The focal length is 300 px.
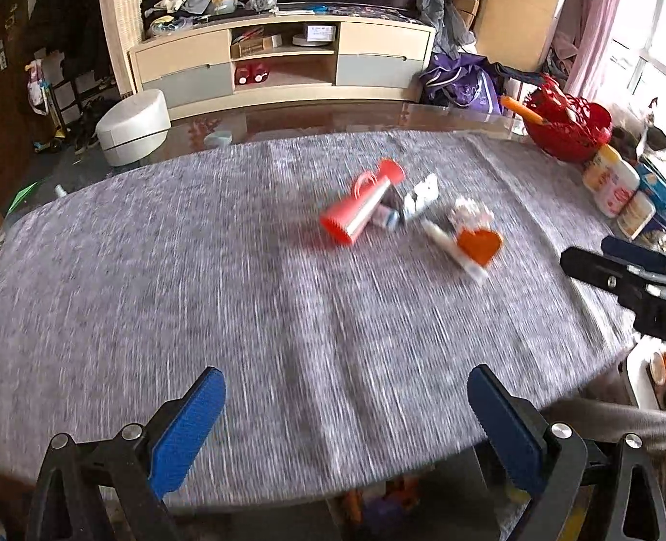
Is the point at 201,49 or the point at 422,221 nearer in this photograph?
the point at 422,221

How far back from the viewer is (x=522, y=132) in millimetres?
491

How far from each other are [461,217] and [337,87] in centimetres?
135.6

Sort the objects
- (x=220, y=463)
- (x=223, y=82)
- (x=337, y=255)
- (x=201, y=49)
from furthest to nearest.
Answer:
(x=223, y=82) > (x=201, y=49) > (x=337, y=255) > (x=220, y=463)

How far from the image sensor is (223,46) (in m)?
1.019

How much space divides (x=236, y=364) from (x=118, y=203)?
0.277 metres

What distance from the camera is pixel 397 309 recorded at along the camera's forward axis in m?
0.237

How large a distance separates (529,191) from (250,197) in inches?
14.89

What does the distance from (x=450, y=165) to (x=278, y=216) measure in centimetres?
24.5

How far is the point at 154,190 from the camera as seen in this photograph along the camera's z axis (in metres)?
0.315

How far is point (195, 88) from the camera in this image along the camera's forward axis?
113.7 centimetres

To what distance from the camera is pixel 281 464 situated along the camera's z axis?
0.163 m

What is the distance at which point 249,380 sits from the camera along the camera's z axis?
19.7 centimetres

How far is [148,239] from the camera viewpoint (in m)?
0.270

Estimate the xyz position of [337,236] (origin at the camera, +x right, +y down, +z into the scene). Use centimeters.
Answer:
(0.4, -3.1, 26.6)

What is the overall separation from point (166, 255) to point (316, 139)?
24.7cm

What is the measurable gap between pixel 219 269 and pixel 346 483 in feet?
0.656

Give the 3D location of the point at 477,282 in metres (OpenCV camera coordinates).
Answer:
(0.134, 0.010, 0.256)

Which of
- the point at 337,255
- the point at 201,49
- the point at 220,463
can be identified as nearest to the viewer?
the point at 220,463

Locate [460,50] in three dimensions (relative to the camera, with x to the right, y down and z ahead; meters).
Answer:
(0.702, -1.275, 1.253)

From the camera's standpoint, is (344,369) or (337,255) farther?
(337,255)

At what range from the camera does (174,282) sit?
0.241m
